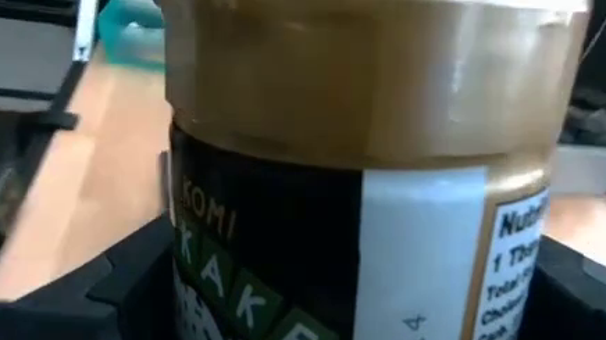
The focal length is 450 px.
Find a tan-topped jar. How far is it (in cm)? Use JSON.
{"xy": [374, 124], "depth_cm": 5.4}
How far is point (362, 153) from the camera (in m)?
0.054
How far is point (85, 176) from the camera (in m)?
0.455
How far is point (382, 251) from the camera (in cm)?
5.5
